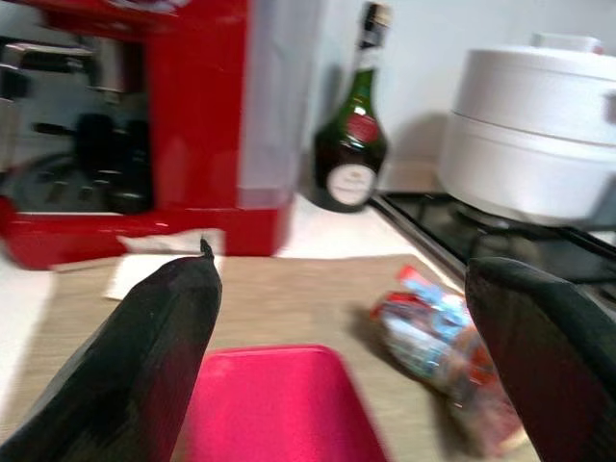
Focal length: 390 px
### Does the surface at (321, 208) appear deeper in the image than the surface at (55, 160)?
yes

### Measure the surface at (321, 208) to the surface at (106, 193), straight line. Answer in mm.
265 millimeters

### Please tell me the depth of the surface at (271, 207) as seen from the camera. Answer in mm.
350 millimeters

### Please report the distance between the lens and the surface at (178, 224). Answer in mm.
324 millimeters

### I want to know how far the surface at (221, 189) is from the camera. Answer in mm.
324 millimeters

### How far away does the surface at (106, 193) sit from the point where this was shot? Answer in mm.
321 millimeters

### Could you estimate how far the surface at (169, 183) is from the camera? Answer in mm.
311 millimeters

